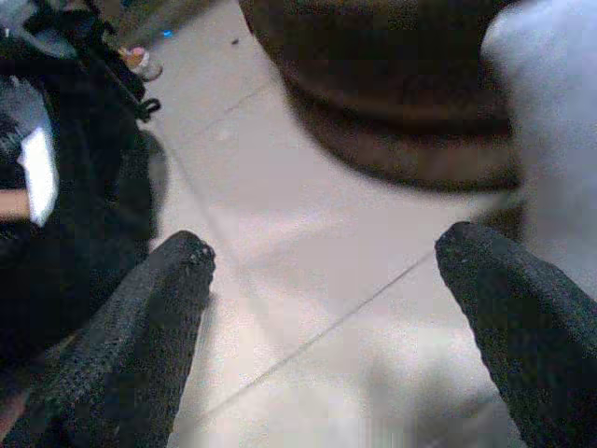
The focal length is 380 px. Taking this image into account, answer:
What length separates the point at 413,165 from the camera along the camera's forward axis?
50.6 centimetres

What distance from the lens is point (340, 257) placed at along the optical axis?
57.9 centimetres

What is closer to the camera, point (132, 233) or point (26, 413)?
point (26, 413)

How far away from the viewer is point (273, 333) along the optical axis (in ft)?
1.827

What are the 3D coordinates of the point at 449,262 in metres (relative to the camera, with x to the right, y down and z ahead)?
(0.040, 0.009, 0.101)

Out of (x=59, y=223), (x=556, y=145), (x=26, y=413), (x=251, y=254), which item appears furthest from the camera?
(x=251, y=254)

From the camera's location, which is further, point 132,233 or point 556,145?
point 132,233

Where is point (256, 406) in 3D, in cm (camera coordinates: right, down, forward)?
(-6.1, 24.4, 51.6)

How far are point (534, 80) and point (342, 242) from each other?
38.9 centimetres

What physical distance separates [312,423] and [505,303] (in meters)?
0.469

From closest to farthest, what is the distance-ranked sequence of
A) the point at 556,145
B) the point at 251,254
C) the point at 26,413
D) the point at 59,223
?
1. the point at 26,413
2. the point at 556,145
3. the point at 59,223
4. the point at 251,254

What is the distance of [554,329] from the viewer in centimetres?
6.4

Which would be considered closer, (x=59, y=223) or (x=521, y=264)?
(x=521, y=264)

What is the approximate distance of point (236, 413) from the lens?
52.0cm

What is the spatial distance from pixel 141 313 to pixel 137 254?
2.134 feet

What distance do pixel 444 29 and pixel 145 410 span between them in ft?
1.098

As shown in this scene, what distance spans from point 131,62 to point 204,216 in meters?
0.514

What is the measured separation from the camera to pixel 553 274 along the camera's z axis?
0.071 m

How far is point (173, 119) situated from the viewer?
0.884 m

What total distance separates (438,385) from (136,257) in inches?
20.35

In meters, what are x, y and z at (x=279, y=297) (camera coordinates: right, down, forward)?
(-0.032, 0.106, 0.581)

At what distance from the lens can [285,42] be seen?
0.439m

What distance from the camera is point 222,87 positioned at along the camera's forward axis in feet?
2.897
